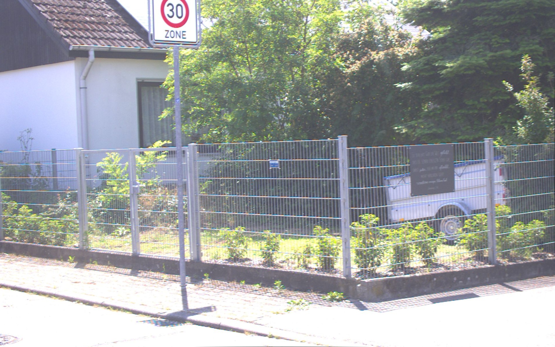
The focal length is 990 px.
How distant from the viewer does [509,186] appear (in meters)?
13.9

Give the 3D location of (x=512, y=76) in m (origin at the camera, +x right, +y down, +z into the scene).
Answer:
(3.75, -1.48, 15.69)

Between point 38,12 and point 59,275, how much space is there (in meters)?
9.28

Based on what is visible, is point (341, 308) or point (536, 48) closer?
point (341, 308)

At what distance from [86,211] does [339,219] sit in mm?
4461

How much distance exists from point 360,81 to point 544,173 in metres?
4.90

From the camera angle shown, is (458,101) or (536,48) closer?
(536,48)

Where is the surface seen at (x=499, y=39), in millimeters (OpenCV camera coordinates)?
(3572, -2079, 15844)

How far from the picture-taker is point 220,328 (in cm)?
900

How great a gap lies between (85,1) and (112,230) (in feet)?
20.0

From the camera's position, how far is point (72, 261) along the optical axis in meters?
14.2

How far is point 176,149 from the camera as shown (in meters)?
20.8

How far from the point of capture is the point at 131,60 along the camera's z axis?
20014 millimetres

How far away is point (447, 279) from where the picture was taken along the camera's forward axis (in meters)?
10.4

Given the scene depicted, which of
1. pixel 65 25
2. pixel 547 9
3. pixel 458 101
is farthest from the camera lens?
pixel 65 25

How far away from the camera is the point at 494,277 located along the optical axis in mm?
10904

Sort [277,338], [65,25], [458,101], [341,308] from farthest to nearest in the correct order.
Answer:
[65,25], [458,101], [341,308], [277,338]

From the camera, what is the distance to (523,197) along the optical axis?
1388 cm

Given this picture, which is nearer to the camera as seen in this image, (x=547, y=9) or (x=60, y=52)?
(x=547, y=9)

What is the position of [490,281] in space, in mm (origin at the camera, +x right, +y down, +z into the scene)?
(2364, 1217, 10874)

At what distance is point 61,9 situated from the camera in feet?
65.3

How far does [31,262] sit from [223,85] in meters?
5.03

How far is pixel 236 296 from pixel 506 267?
3099 mm
